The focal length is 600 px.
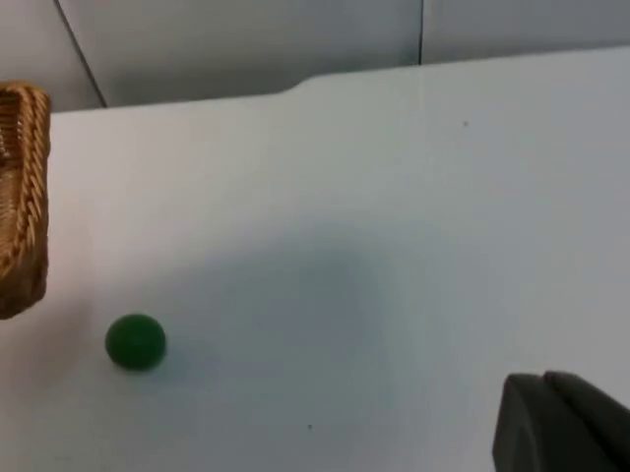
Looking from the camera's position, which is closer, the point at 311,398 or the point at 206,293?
the point at 311,398

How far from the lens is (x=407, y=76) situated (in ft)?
2.322

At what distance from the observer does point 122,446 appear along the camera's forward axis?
16.96 inches

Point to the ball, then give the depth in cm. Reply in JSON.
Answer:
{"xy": [134, 340], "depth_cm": 45.0}

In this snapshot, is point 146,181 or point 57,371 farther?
point 146,181

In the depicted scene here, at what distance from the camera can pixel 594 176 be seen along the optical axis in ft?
1.854

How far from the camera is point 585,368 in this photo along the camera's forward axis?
0.433m

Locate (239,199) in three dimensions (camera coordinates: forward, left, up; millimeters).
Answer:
(593, 73, 54)

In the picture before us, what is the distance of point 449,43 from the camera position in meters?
0.740

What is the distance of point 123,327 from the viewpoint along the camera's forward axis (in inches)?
17.92

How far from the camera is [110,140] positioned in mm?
678

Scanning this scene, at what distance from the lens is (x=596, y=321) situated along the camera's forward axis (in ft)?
1.504

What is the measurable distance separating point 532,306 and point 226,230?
27.6cm

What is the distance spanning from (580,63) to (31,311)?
63.0 centimetres

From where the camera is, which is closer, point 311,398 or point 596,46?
point 311,398

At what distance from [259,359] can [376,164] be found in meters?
0.247

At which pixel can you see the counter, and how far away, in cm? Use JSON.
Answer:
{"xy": [394, 247], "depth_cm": 53.0}

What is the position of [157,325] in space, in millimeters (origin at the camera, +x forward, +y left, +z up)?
(467, 121, -57)

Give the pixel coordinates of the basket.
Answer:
[25, 197]

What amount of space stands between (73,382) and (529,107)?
518 mm
